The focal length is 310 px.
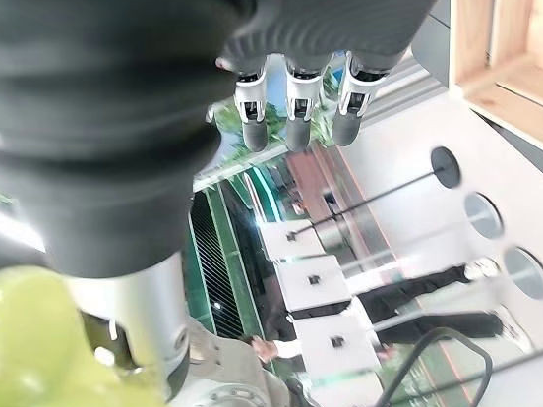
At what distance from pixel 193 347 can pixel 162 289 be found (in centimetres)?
14.0

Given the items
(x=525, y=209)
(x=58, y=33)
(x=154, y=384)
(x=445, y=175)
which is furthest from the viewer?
(x=445, y=175)

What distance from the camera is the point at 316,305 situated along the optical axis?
1.615 metres

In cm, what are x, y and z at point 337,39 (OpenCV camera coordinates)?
(1.6, -4.0, 8.0)

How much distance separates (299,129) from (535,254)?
1.743m

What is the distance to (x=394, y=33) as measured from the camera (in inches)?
3.27

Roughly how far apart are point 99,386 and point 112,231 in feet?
0.163

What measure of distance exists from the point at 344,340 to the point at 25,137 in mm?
1701

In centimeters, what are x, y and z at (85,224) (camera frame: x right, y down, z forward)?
(-4.0, 0.5, 6.4)

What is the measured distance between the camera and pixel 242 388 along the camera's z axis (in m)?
0.207

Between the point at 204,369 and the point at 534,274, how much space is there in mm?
1836

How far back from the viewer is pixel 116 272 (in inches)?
2.96

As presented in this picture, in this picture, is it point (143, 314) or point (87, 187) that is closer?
point (87, 187)

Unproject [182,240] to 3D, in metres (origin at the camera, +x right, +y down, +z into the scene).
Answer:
(-0.024, 0.010, 0.082)

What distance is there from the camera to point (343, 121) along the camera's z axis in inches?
7.31

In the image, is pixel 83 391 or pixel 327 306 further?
pixel 327 306

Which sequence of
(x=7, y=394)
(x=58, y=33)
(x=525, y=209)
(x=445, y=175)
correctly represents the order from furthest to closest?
(x=445, y=175)
(x=525, y=209)
(x=7, y=394)
(x=58, y=33)

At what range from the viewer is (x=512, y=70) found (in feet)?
1.309

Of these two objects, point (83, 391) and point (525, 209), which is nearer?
point (83, 391)

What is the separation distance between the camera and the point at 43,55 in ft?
0.141

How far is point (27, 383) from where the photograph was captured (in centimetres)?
7.1

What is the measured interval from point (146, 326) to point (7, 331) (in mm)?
33

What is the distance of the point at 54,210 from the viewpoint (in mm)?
60
